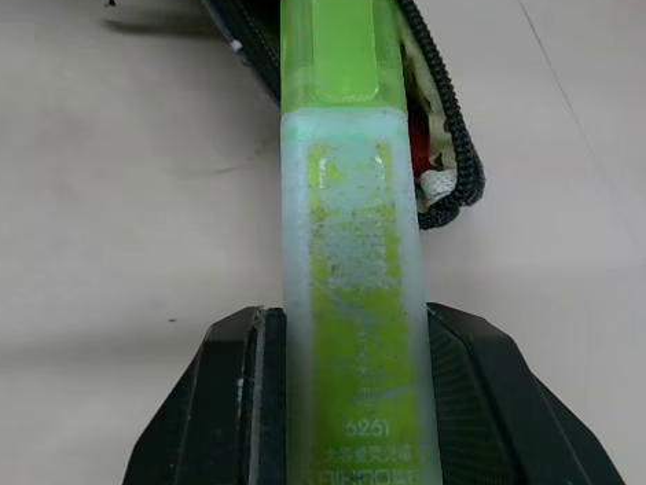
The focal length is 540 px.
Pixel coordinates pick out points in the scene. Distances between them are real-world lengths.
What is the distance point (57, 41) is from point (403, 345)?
6.80 inches

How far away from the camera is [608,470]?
2.46 inches

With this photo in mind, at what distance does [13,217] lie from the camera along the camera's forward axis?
164mm

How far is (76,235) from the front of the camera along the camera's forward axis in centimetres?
16.9

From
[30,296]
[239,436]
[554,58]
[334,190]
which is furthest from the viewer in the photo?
[554,58]

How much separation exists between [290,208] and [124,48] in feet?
0.447

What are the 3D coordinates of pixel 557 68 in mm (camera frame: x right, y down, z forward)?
(134, -100, 322)

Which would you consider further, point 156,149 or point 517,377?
point 156,149

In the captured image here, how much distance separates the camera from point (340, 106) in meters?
0.105

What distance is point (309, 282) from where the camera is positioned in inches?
3.57

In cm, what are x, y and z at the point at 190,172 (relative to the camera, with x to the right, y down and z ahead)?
(-4.7, -2.4, 18.9)

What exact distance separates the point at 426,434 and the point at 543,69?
28.6 cm

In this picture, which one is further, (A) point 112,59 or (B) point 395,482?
(A) point 112,59

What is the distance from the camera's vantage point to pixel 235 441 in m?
0.060

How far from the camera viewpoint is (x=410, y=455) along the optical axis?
0.082 metres

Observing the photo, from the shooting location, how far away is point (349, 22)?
0.372 feet

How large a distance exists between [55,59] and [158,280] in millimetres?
88

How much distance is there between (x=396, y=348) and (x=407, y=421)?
0.037ft

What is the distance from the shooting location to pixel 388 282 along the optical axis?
9.0 centimetres

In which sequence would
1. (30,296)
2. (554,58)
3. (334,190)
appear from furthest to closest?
(554,58) > (30,296) > (334,190)

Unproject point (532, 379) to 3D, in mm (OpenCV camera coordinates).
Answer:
(27, 18, 70)
